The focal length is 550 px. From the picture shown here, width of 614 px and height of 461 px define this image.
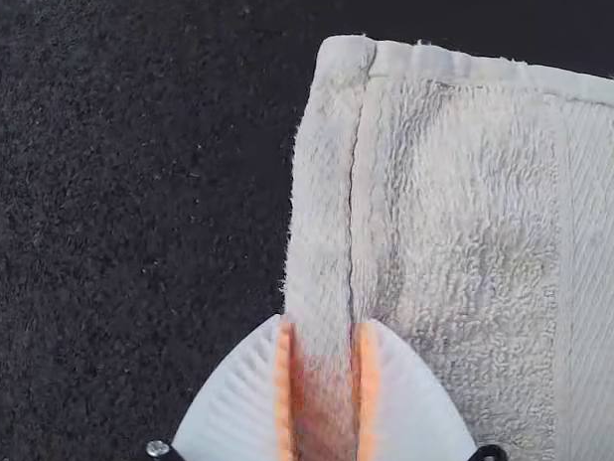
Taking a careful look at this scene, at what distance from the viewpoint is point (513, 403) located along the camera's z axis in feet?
0.365

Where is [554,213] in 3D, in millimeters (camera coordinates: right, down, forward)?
(60, -4, 122)

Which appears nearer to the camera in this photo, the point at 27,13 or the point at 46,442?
the point at 46,442

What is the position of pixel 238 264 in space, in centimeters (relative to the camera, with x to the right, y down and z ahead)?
(-1.5, 0.7, 11.6)

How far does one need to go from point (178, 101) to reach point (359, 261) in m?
0.058

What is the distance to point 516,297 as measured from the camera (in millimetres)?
117

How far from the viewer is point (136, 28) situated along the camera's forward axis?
13.5 centimetres

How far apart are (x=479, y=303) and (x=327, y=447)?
46 millimetres

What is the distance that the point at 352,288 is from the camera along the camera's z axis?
117 millimetres

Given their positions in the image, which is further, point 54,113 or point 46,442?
point 54,113

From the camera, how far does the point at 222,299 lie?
114 millimetres

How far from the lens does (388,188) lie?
123 mm

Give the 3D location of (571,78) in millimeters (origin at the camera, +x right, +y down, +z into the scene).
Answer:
(73, -42, 130)

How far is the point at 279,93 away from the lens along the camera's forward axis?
5.02 inches

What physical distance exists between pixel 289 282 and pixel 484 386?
4.9 centimetres

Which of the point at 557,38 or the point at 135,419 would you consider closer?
the point at 135,419

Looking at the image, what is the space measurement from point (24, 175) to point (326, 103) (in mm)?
80

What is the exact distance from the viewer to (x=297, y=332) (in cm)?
11.6

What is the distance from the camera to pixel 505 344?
11.5 centimetres

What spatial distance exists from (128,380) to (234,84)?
73 millimetres

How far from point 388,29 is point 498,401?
0.314 feet
